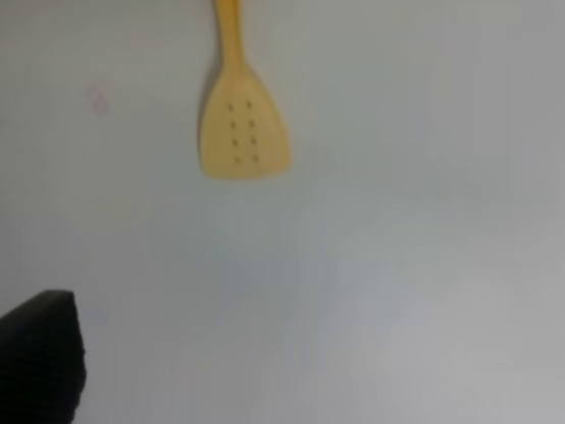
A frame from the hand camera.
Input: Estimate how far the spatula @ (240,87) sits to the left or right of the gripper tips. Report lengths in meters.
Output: Left 0.042 m
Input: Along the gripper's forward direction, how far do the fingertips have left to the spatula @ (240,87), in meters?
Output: 0.220 m
